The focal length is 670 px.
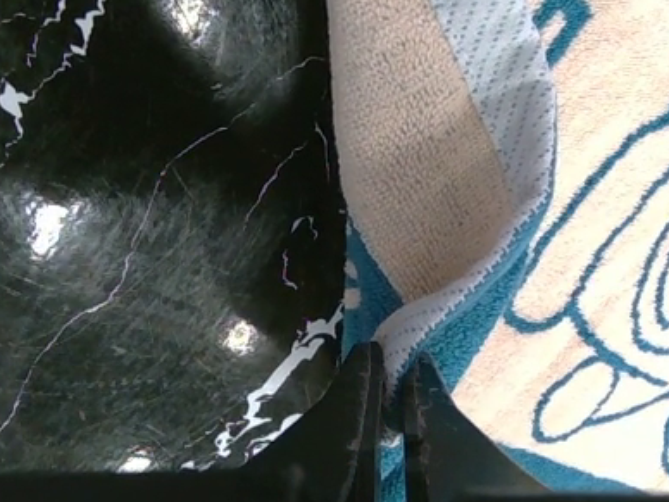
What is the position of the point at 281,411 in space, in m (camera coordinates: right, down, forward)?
(-0.016, 0.050, 0.211)

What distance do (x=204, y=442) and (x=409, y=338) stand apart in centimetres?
9.5

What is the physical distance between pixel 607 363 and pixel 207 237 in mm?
184

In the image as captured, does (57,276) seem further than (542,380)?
No

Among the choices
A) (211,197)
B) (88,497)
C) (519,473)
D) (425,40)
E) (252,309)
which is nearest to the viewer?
(88,497)

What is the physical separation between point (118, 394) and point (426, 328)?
0.092 metres

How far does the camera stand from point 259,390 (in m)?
0.203

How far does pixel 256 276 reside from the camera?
181mm

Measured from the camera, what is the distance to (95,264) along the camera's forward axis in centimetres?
16.2

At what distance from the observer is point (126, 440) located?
0.636 ft

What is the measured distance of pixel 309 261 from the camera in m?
0.185

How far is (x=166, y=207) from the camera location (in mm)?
161

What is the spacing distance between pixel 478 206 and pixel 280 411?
99mm

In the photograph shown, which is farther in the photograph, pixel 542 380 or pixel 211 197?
pixel 542 380

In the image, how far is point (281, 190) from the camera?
17.0 cm

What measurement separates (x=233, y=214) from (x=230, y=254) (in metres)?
0.011

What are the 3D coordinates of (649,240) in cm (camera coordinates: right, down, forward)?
(11.6, -0.4, 23.8)

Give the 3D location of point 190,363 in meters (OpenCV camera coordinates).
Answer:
(-0.039, 0.031, 0.188)

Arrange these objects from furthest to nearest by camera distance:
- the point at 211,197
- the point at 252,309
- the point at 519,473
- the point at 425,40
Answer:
1. the point at 252,309
2. the point at 211,197
3. the point at 425,40
4. the point at 519,473

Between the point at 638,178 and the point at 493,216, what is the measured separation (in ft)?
0.319

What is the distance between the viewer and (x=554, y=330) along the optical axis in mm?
244

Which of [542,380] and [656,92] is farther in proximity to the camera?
[542,380]

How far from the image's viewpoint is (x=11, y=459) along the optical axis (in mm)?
182
